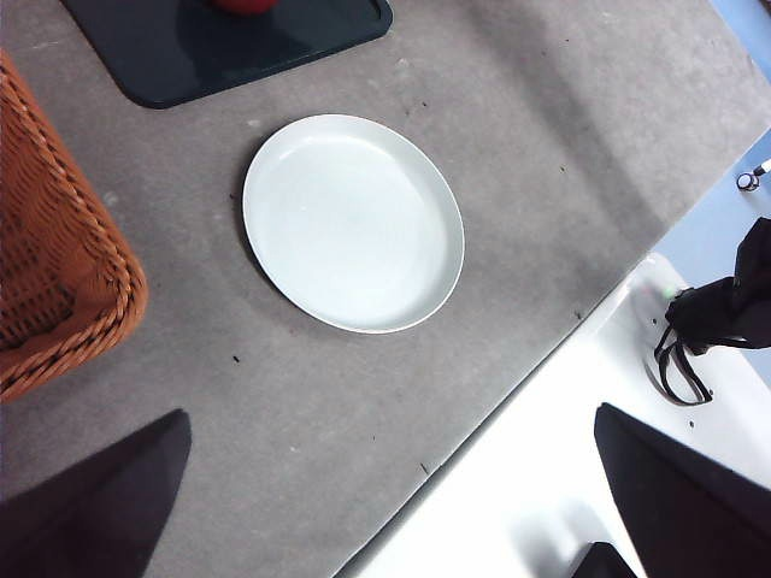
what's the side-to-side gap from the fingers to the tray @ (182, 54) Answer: 165 mm to the left.
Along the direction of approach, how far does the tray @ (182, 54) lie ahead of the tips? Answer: About 357 mm.
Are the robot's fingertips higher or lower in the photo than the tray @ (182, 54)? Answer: Lower.
